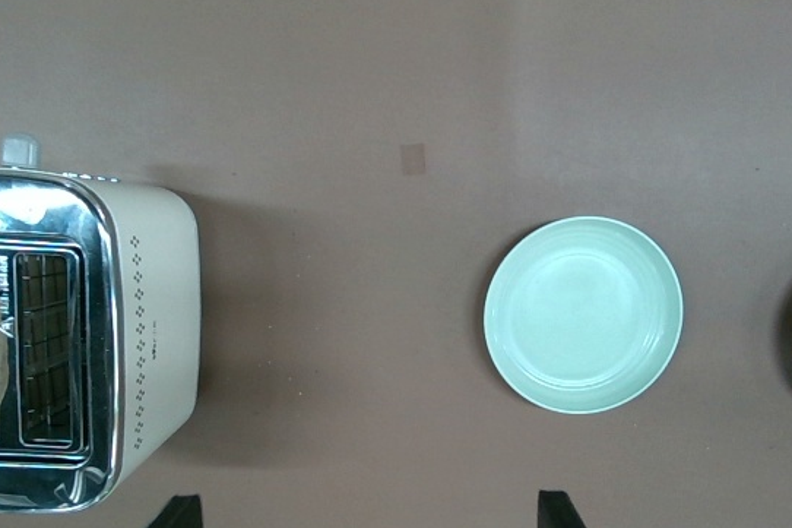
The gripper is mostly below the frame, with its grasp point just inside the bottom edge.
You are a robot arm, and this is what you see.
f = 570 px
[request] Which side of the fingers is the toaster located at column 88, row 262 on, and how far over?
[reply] 21.0 centimetres left.
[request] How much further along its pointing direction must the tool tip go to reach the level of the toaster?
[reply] 22.7 centimetres.
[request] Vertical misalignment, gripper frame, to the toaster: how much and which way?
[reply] 6.2 centimetres up.
